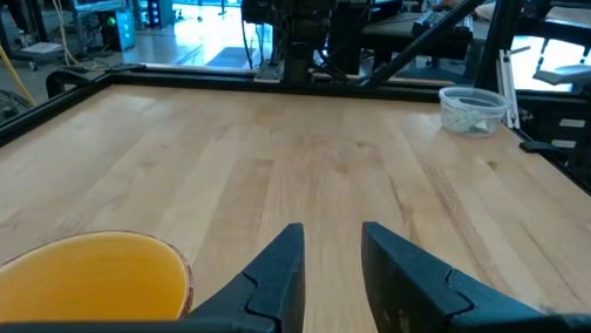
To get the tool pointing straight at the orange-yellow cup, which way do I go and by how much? left 9.7 centimeters, down 5.2 centimeters
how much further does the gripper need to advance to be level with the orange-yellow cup 5.2 centimeters
